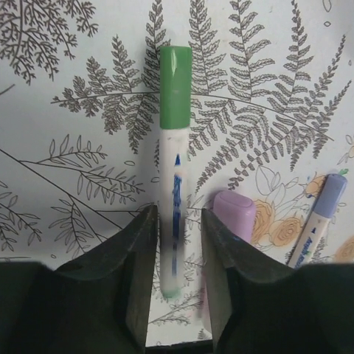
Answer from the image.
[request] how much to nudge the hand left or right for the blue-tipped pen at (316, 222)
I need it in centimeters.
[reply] Looks like 10.0 cm right.
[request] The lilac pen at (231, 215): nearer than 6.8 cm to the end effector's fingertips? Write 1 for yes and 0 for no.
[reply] 1
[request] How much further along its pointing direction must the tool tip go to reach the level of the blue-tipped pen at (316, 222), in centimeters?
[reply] Roughly 2.9 cm.
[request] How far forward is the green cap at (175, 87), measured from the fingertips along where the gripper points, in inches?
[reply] It's 0.5 in.
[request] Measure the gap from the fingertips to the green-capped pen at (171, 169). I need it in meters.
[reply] The gap is 0.037 m.
